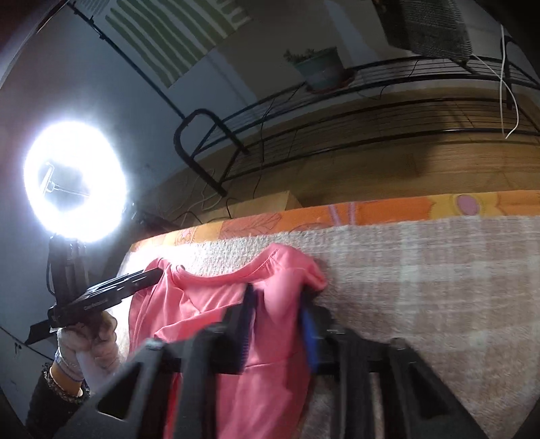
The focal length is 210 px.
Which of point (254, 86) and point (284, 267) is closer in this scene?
point (284, 267)

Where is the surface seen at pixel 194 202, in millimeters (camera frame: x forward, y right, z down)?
(1100, -430, -174)

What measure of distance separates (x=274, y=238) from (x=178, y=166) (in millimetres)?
1773

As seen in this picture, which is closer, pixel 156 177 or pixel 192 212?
pixel 192 212

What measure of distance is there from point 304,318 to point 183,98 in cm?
142.2

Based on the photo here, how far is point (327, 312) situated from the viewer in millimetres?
91

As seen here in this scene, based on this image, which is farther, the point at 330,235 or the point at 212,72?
the point at 212,72

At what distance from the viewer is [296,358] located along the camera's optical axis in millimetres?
98

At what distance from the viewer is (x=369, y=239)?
11.8cm

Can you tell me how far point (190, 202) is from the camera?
1144 millimetres

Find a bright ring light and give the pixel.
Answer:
(76,181)

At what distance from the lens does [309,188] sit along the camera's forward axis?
666 millimetres

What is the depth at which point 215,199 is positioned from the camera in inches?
38.36

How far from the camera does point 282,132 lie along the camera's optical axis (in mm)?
939

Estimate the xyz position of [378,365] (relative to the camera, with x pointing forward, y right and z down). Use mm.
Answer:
(58, 40, 50)

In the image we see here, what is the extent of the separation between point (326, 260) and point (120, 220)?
17.02 inches

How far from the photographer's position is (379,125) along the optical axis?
24.24 inches

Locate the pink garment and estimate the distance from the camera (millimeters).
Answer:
[209, 304], 153 millimeters

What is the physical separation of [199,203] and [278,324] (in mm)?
1048
